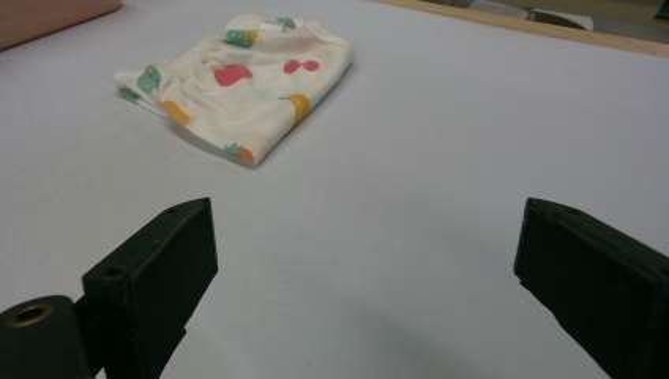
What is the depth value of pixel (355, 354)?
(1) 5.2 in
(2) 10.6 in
1
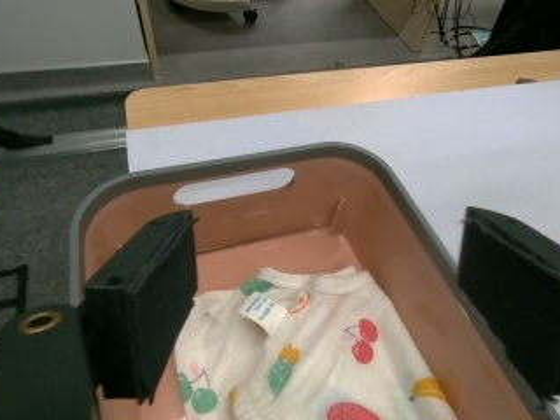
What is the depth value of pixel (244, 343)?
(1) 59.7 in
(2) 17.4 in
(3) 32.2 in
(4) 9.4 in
4
